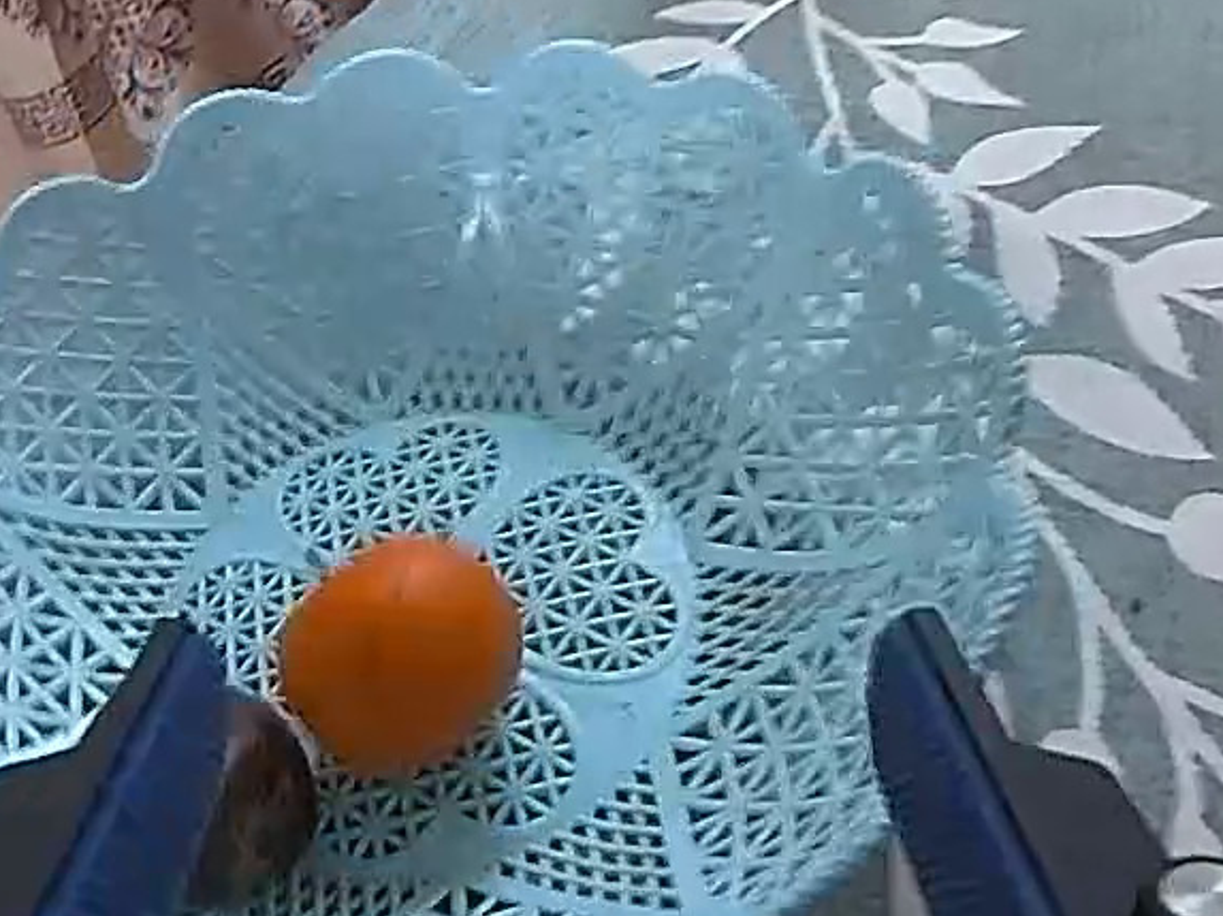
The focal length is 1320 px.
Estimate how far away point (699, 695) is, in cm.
21.3
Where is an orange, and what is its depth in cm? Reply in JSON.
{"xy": [400, 650], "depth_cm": 19.0}
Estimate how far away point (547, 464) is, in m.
0.260
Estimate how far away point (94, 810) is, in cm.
8.6
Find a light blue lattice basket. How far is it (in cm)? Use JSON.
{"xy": [577, 312], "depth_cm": 27.5}
